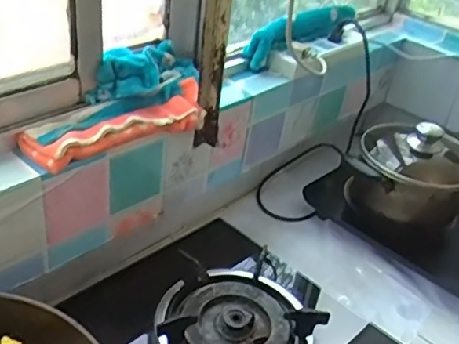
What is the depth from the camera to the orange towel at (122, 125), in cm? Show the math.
Opposite edges: (25, 156), (197, 99)
Actual span parallel to the image plane ≈ 24.0 cm
Apparent span = √((197 − 25)² + (156 − 99)²) = 181 px
Focal length ≈ 550 px
Distance = focal length × actual span ÷ apparent span = 550 × 24.0 ÷ 181 = 72.9 cm
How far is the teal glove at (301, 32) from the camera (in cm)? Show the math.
Opposite edges: (243, 57), (349, 5)
Actual span parallel to the image plane ≈ 22.2 cm
Apparent span = √((349 − 243)² + (57 − 5)²) = 118 px
Distance = focal length × actual span ÷ apparent span = 550 × 22.2 ÷ 118 = 103.5 cm
